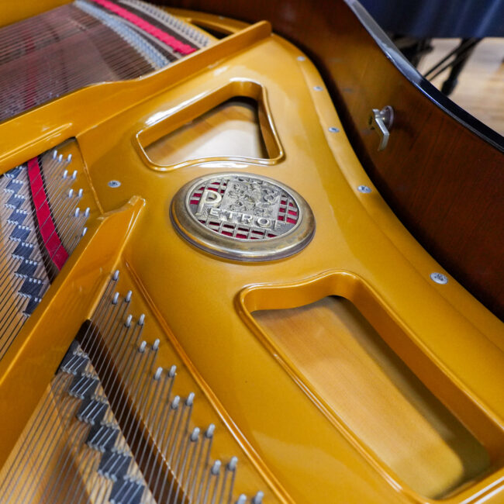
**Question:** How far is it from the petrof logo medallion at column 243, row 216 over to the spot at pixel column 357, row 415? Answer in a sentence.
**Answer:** The distance separating the petrof logo medallion at column 243, row 216 and the spot at pixel column 357, row 415 is roughly 8.9 in.

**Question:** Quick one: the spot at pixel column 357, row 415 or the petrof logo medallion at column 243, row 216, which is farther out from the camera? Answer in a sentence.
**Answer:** When the petrof logo medallion at column 243, row 216 and the spot at pixel column 357, row 415 are compared by camera distance, the farther is the petrof logo medallion at column 243, row 216.

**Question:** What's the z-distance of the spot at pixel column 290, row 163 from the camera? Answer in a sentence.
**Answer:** The distance between the camera and the spot at pixel column 290, row 163 comes out to 33.5 in.

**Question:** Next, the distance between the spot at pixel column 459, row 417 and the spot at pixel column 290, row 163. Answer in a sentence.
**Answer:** The distance from the spot at pixel column 459, row 417 to the spot at pixel column 290, row 163 is 13.4 in.

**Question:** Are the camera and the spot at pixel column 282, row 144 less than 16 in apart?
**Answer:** nope

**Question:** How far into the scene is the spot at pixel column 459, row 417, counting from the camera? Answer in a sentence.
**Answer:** From where the picture was taken, the spot at pixel column 459, row 417 is about 25.3 in away.

